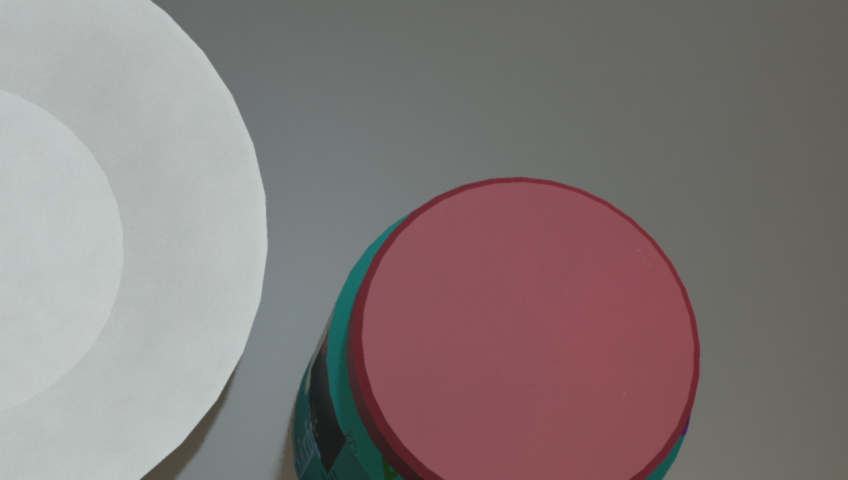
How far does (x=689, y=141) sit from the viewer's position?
0.714 metres

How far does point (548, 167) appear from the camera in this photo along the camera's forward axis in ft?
2.312

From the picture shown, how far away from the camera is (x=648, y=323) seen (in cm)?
58.9

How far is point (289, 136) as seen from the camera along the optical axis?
2.280 feet

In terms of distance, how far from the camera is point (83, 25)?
0.678 meters

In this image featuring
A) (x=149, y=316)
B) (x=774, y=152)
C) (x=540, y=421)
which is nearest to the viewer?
(x=540, y=421)

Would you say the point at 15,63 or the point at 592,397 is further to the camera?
the point at 15,63

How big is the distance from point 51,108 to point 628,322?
0.183m

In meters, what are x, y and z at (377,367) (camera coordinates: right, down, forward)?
(-0.011, 0.029, 0.575)

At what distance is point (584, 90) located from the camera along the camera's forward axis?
28.11 inches

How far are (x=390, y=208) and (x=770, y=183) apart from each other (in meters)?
0.109

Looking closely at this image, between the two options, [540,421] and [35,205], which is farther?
[35,205]

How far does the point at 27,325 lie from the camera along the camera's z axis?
66.2cm

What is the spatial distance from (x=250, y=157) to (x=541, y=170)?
8.7 centimetres

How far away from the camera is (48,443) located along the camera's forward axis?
2.118 ft

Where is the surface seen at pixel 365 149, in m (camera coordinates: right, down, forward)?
(-0.016, -0.025, 0.697)

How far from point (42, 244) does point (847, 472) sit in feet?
0.742
